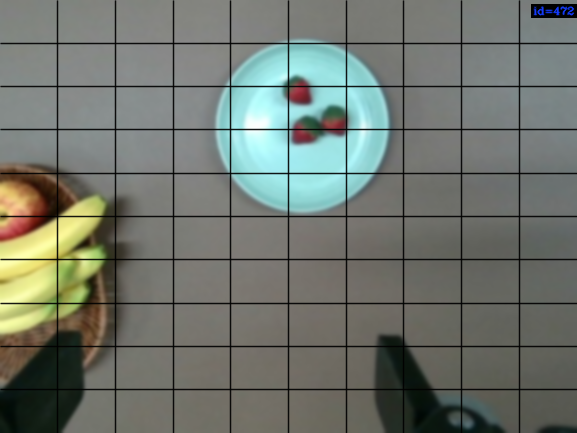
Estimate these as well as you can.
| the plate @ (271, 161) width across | 20.1 cm |
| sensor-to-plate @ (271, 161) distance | 60.2 cm |
